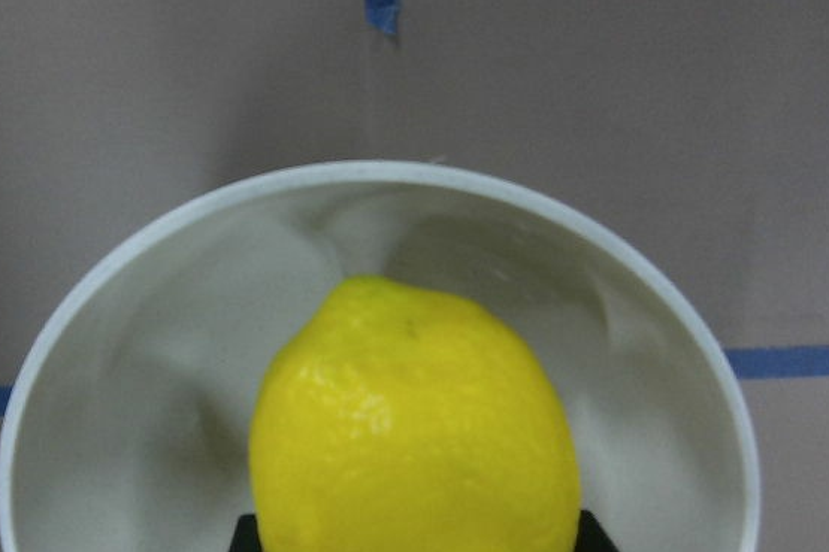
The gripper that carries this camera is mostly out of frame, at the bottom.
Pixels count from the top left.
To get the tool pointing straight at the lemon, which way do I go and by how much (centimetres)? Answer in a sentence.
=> To point right at the lemon, I need to shift 0.3 cm to the left and 3.0 cm up.
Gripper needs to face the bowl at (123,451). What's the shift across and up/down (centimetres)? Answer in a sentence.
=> In the wrist camera view, aligning the jaws with the bowl takes a move of 7.1 cm to the left and 1.9 cm up.
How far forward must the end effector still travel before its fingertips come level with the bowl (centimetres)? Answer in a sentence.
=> The along-axis distance from the fingertips to the bowl works out to 1.3 cm.
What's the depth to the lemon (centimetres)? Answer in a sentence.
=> In this image, the depth of the lemon is roughly 12.2 cm.
